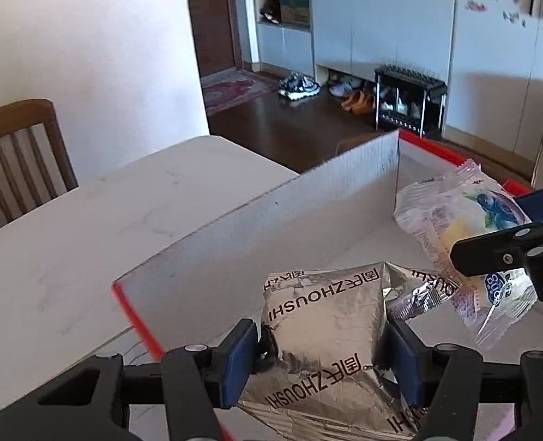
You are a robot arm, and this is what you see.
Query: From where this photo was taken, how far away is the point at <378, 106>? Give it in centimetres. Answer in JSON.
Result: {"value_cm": 208.4}
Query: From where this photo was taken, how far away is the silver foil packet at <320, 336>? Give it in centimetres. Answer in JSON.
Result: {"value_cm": 13.2}
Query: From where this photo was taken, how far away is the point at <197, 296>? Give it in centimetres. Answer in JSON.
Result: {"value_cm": 29.7}
